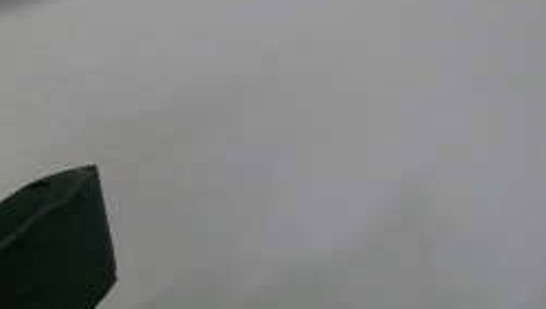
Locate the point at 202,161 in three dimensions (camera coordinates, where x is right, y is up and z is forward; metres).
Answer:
(-0.021, -0.002, 0.148)

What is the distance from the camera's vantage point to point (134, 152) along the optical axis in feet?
0.48

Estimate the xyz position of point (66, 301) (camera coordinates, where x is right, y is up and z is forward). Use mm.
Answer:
(-34, -24, 79)

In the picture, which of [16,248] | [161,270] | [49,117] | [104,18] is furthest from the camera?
[104,18]

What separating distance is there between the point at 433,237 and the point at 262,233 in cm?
5.3

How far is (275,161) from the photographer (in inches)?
5.96

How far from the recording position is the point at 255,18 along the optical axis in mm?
187

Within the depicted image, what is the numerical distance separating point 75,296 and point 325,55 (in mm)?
128

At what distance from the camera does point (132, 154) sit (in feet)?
0.48

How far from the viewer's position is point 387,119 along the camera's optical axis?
6.55 inches

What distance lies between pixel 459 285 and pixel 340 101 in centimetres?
7.3

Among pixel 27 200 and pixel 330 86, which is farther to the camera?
pixel 330 86

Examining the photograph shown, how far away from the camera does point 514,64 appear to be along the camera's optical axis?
191 millimetres

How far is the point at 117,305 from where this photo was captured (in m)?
0.12

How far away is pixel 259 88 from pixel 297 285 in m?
0.07

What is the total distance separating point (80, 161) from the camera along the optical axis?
144mm

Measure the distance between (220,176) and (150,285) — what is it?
0.04 m

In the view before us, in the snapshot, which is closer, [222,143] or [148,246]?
[148,246]

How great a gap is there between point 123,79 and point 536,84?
0.510ft

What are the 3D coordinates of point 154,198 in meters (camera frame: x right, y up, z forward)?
(-0.034, -0.013, 0.139)

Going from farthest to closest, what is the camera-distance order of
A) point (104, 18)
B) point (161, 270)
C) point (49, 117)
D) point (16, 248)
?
point (104, 18)
point (49, 117)
point (161, 270)
point (16, 248)

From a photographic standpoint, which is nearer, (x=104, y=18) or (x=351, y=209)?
(x=351, y=209)

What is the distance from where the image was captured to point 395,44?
0.618ft
